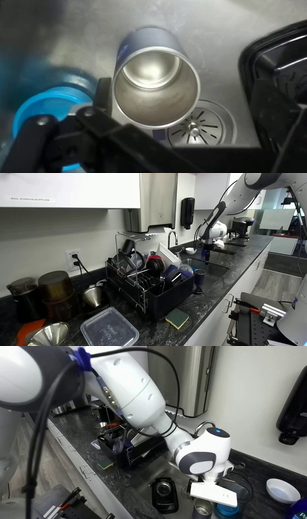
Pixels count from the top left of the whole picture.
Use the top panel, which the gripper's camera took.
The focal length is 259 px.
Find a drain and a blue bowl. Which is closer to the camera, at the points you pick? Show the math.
Drain: pixel (203, 127), depth ≈ 38.4 cm
Blue bowl: pixel (49, 104), depth ≈ 34.8 cm
Depths: 34.8 < 38.4
Answer: blue bowl
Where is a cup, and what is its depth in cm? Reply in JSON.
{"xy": [157, 86], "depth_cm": 35.7}
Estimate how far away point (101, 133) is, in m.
0.10
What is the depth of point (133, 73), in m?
0.35
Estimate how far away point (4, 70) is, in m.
0.32
